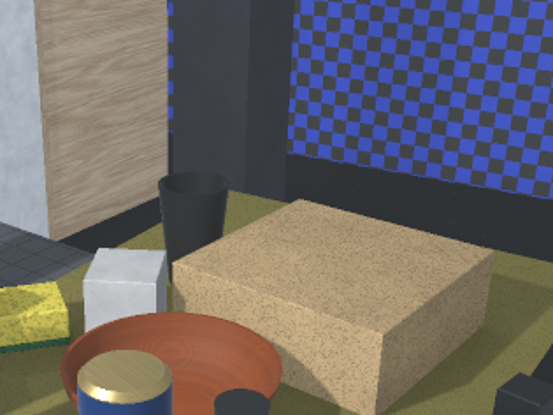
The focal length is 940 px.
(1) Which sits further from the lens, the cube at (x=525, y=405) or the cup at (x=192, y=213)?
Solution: cup
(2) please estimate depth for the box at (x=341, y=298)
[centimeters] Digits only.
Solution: 73.6
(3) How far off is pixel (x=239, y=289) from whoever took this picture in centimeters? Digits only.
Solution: 75.0
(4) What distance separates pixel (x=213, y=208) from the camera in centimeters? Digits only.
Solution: 86.8
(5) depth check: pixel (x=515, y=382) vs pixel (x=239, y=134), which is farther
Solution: pixel (x=239, y=134)
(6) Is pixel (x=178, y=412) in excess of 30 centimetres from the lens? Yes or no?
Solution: yes
